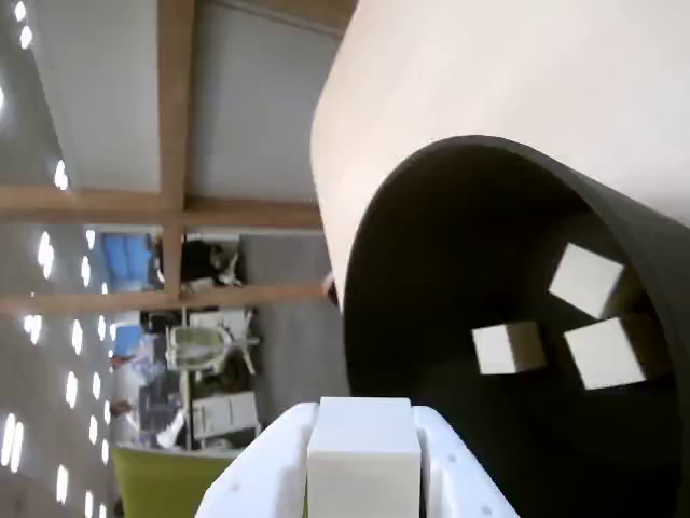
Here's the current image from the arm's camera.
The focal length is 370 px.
- distance camera to point (417, 304): 7.5 inches.
- point (513, 366) z distance from camera: 6.6 inches.
- point (574, 421) depth (from camera): 6.4 inches.
